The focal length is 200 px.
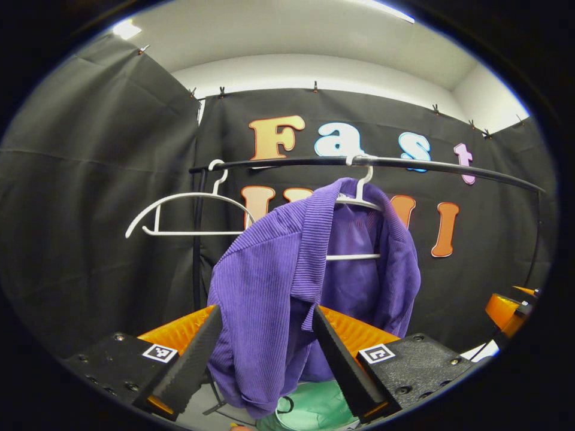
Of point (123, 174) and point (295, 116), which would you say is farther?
point (295, 116)

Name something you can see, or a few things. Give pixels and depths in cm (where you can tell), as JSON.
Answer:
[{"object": "black rail", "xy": [427, 164], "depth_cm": 24.9}, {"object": "purple ribbed jacket", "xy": [271, 287], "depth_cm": 21.1}, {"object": "bare white hanger", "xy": [187, 209]}]

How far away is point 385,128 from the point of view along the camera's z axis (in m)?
0.81

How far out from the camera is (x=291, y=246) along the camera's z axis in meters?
0.23

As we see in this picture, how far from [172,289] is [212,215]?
0.44 meters

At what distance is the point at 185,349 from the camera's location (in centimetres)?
6.5

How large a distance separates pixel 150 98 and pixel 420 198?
52.76 inches

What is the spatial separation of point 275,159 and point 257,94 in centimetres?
94.5

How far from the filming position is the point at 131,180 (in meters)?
0.50

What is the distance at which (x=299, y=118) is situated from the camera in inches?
35.10

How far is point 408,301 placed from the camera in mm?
246

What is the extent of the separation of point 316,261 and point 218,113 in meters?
1.17

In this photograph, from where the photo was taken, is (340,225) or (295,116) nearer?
(340,225)

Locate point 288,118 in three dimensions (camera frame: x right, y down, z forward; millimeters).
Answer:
(19, -582, 899)

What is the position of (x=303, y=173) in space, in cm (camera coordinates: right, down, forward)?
(7.3, -21.2, 84.0)

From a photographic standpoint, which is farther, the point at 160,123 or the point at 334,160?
the point at 160,123

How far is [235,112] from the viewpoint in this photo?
95.1cm

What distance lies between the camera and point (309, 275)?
222mm
